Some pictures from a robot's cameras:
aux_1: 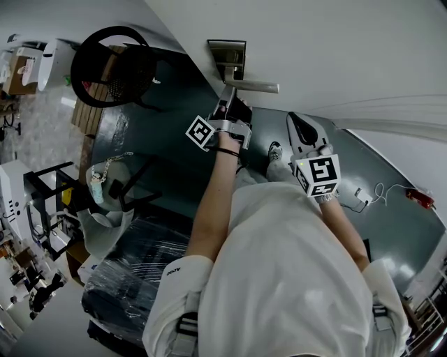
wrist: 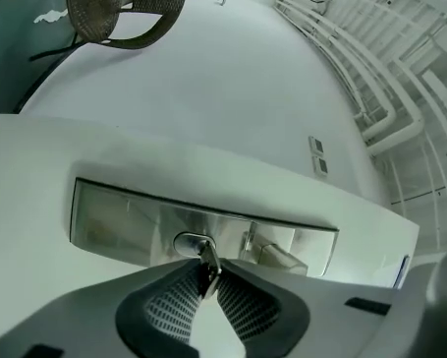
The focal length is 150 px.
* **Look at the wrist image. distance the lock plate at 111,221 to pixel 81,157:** 72 mm
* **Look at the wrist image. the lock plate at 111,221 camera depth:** 110 mm
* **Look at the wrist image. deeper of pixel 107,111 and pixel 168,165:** Pixel 107,111
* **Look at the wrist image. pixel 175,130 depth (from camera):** 476 mm
